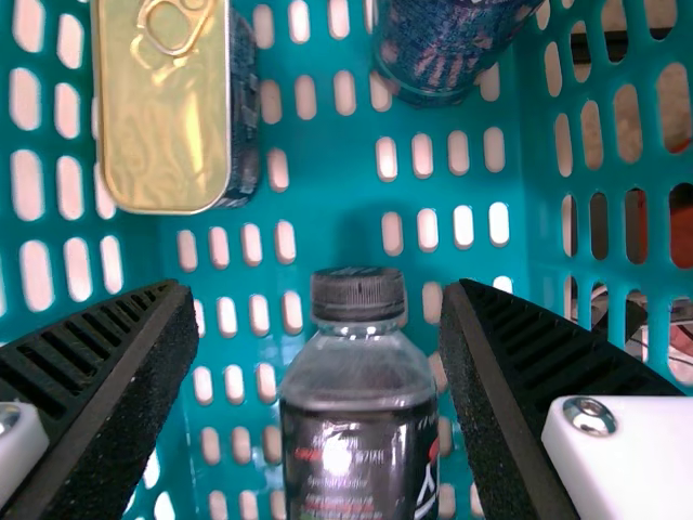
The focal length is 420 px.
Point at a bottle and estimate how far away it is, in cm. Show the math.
Position in the image: (357, 392)
Endpoints: (279, 393), (435, 393)
Apparent size = 435 − 279 = 156 px
Physical size ≈ 6.2 cm
Distance = focal length × physical size / apparent size = 420 × 6.2 / 156 = 16.7 cm
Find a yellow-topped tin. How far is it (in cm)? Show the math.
Position in the image: (159, 49)
Endpoints: (99, 107), (229, 105)
Apparent size = √((229 − 99)² + (107 − 105)²) = 130 px
Physical size ≈ 5.4 cm
Distance = focal length × physical size / apparent size = 420 × 5.4 / 130 = 17.4 cm
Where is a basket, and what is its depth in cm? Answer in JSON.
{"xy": [444, 195], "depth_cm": 21.6}
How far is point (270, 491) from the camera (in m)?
0.236
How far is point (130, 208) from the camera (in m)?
0.173
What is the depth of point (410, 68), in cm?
17.1
